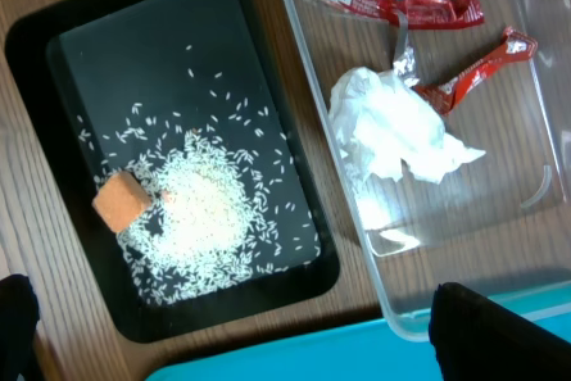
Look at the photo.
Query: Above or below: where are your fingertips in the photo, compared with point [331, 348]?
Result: The fingertips appear above point [331, 348] in the photo.
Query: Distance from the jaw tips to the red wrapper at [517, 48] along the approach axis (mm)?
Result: About 229 mm.
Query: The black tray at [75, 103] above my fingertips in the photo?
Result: Yes.
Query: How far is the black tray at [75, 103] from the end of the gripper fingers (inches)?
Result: About 11.5 in from the black tray at [75, 103].
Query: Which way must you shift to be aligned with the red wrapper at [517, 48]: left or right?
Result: Right, as far as I can tell.
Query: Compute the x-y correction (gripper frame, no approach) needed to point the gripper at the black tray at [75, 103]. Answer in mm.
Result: Move the gripper 133 mm left and 44 mm down.
